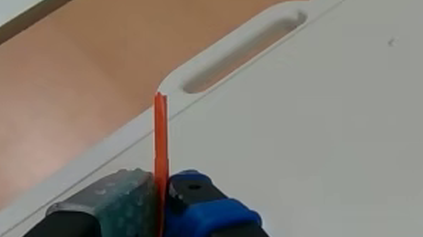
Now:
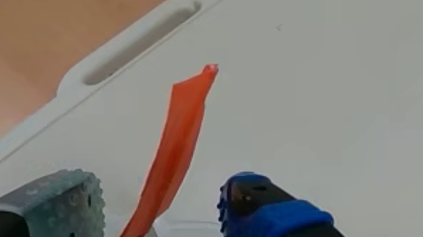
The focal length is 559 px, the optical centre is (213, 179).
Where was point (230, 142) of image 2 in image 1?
[340, 162]
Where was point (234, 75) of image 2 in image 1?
[344, 91]
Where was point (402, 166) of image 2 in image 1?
out of view
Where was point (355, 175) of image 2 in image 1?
out of view
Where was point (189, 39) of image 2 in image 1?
[295, 50]
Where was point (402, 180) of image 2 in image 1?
out of view
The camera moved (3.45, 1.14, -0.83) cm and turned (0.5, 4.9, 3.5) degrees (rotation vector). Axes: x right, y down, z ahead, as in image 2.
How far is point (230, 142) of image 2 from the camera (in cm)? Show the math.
In image 1: (340, 162)
Lens distortion: small
With the camera's turn undone = (340, 162) rotated by (-0.5, -4.9, -3.5) degrees = (289, 161)
Shift in x = 289 - 230 = 59 px
Pixels from centre = 289 - 213 = 76 px
Depth = (focal length · move right - pixels from centre · move ahead) / shift = (559 · 3.45 - 76 · (-0.83)) / 59 = (1928.55 - (-63.08)) / 59 = 1991.63 / 59 = 33.8 cm
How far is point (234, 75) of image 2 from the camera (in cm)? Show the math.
In image 1: (344, 91)
Lens distortion: small
With the camera's turn undone = (344, 91) rotated by (-0.5, -4.9, -3.5) degrees = (289, 91)
Shift in x = 289 - 234 = 55 px
Pixels from centre = 289 - 213 = 76 px
Depth = (focal length · move right - pixels from centre · move ahead) / shift = (559 · 3.45 - 76 · (-0.83)) / 55 = (1928.55 - (-63.08)) / 55 = 1991.63 / 55 = 36.2 cm
